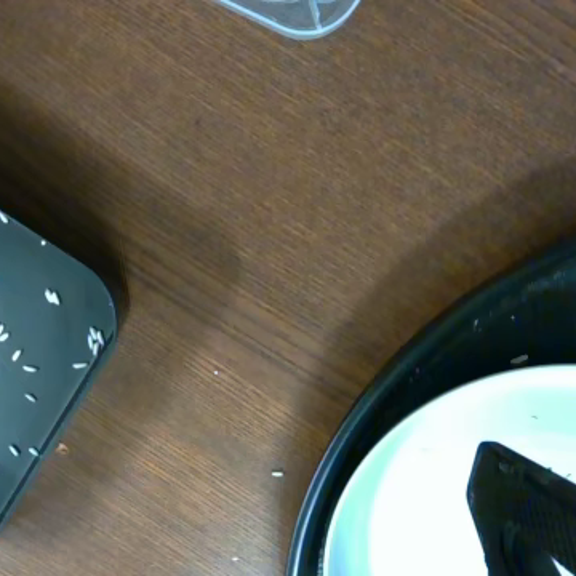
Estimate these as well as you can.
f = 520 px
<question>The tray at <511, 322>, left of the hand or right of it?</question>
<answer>right</answer>
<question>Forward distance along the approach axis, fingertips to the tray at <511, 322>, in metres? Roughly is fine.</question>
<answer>0.12 metres</answer>
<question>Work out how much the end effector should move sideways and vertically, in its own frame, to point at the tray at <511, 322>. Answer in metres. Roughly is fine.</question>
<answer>right by 0.12 metres / down by 0.04 metres</answer>
